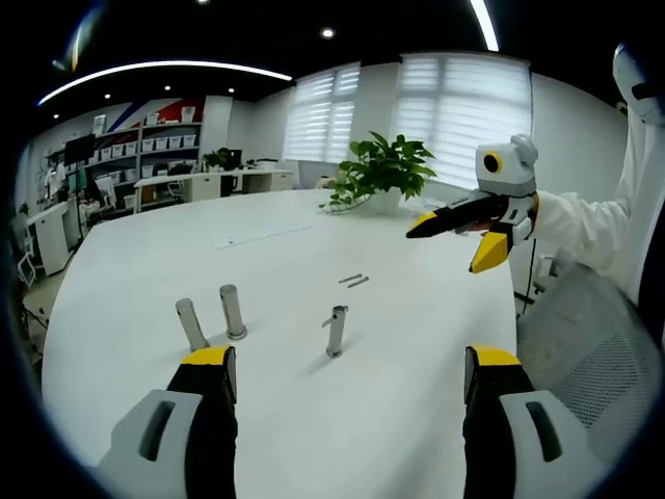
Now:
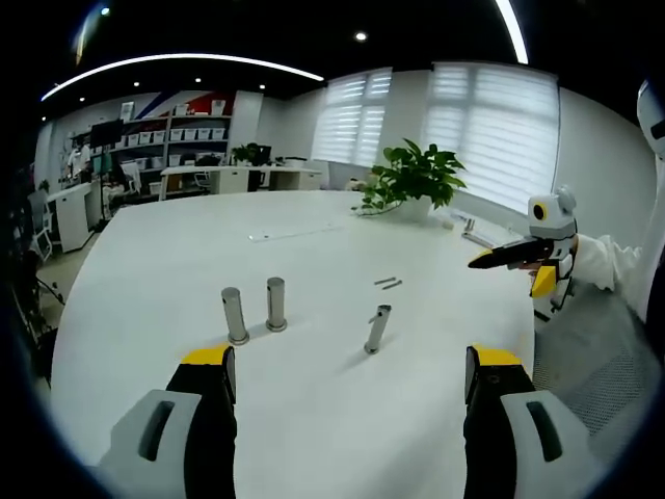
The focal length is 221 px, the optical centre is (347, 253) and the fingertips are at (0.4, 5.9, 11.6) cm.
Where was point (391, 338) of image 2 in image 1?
[355, 338]
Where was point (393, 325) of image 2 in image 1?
[354, 326]
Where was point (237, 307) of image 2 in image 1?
[192, 318]
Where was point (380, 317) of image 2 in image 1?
[336, 319]
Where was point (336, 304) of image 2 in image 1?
[296, 307]
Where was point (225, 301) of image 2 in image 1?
[180, 313]
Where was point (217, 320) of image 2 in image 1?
[180, 332]
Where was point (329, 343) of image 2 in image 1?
[289, 349]
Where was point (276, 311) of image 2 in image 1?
[233, 319]
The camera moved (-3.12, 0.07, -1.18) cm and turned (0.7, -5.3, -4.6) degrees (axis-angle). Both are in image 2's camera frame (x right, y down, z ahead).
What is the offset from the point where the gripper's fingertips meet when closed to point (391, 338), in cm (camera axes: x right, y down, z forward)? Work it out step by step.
Match in image 1: (355, 338)
Lens distortion: too large to triangulate
Depth by eye ≈ 26.4 cm
Right of the camera ≈ 5.6 cm
Down from the camera ≈ 10.8 cm
Offset = (right, down, depth) - fingertips = (5.6, 10.8, 26.4) - (0.4, 5.9, 11.6) = (5.2, 4.9, 14.8) cm
If I closed now, would that point be between the fingertips? no
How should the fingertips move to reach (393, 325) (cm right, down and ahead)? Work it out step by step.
Match in image 1: (354, 326)
Lens distortion: too large to triangulate
Depth by eye ≈ 28.8 cm
Right of the camera ≈ 6.3 cm
Down from the camera ≈ 9.9 cm
Offset = (right, down, depth) - fingertips = (6.3, 9.9, 28.8) - (0.4, 5.9, 11.6) = (5.9, 4.0, 17.2) cm
If I closed now, would that point be between the fingertips? no
